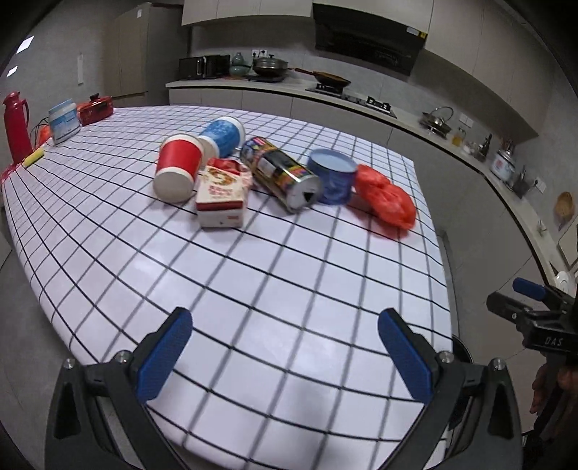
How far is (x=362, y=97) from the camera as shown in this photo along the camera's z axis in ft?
5.090

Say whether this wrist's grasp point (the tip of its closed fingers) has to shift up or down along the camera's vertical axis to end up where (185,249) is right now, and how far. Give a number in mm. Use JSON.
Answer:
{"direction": "up", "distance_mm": 31}

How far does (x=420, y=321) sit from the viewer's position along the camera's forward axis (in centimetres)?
18.7

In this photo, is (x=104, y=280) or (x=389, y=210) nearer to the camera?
(x=104, y=280)

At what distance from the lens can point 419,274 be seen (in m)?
0.231

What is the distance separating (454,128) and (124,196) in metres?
2.455

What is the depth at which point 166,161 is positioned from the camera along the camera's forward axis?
22.5 centimetres

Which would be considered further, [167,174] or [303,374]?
[167,174]

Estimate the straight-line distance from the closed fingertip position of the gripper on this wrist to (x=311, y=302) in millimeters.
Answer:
67

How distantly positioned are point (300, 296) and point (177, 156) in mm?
215

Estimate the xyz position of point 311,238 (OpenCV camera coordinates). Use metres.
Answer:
(0.033, -0.008, 0.244)

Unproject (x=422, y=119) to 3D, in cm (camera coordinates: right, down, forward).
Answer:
(126.1, -112.9, 143.1)

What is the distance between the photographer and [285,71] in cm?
152.6

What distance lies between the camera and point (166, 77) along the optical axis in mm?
1546

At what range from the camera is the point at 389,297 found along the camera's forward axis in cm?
20.3

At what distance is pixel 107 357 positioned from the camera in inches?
4.76

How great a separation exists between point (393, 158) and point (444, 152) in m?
1.305

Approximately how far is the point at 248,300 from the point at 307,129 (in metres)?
0.483

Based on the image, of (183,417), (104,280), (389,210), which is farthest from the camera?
(389,210)

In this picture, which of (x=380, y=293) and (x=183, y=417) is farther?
(x=380, y=293)

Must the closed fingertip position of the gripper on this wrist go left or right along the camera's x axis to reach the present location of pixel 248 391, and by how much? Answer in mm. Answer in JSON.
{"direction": "left", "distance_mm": 24}

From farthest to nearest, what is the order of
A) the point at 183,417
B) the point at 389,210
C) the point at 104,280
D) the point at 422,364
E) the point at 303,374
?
1. the point at 389,210
2. the point at 104,280
3. the point at 303,374
4. the point at 183,417
5. the point at 422,364

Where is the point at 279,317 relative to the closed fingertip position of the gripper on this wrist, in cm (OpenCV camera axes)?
(-0.2, 2.5, 4.6)

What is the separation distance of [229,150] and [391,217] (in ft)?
0.876

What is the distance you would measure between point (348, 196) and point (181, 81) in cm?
225.9

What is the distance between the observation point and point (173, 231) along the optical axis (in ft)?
0.738

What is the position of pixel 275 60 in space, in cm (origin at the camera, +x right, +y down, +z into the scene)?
(-5.3, -162.1, 142.1)
